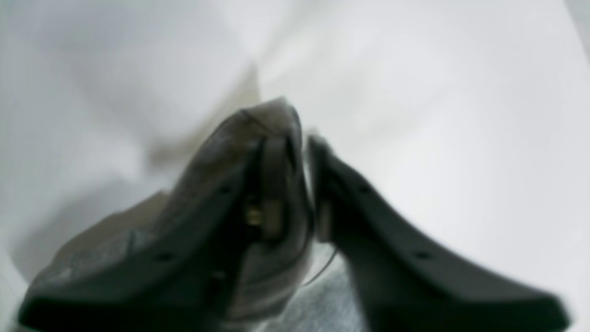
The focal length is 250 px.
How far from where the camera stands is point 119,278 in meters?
0.050

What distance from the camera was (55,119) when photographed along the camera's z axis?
0.157 m

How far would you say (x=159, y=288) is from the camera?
0.162 ft
